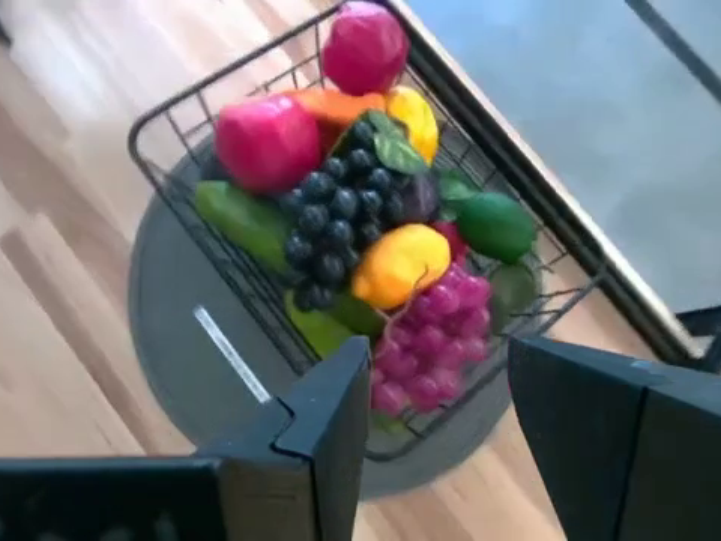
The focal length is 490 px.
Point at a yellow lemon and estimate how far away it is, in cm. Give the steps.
Location: (401, 260)
Endpoints: (359, 298), (440, 233)
Span in the image = sqrt((440 - 359)^2 + (298 - 233)^2) = 104 px
Actual span ≈ 7.2 cm
Depth = focal length * actual span / span in the image = 490 * 7.2 / 104 = 33.9 cm
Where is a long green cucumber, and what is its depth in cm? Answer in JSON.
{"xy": [245, 226], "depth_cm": 32.9}
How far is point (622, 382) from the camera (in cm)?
6.6
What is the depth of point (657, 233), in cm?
148.3
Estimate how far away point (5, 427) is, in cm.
37.9
